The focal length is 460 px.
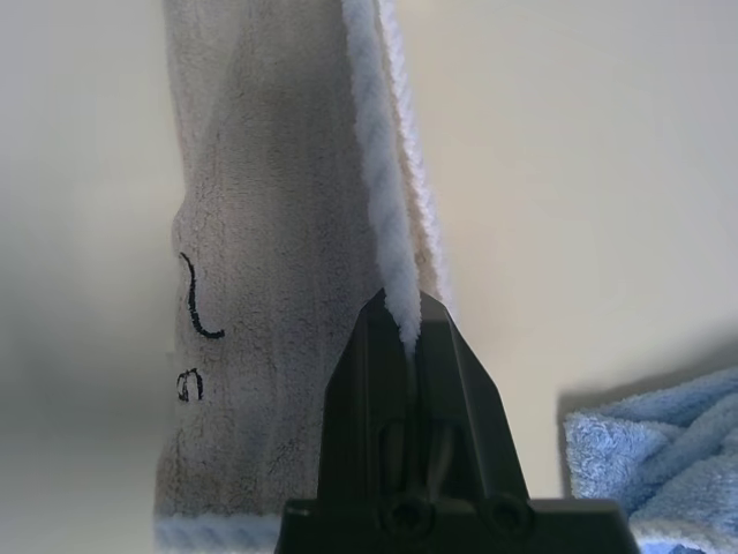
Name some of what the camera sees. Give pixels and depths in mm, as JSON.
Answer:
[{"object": "blue cloth", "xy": [646, 463], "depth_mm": 199}]

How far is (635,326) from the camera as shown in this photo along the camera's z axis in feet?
0.787

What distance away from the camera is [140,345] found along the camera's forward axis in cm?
17.9

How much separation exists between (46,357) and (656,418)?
271 millimetres

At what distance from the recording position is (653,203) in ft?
0.840

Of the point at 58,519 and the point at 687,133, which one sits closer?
the point at 58,519

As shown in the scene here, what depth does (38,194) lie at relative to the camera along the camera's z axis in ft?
0.579

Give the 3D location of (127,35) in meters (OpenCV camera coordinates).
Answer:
(-0.100, -0.103, 0.191)

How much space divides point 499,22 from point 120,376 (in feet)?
0.831

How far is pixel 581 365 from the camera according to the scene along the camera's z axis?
22.7cm

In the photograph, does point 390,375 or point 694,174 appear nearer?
point 390,375

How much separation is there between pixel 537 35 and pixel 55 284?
26.5 centimetres

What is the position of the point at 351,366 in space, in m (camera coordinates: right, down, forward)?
(-0.002, 0.019, 0.095)

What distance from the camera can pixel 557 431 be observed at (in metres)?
0.217

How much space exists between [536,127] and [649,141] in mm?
76

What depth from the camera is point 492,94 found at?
23.7 cm

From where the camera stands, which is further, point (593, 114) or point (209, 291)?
point (593, 114)

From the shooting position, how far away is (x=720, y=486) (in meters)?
0.177
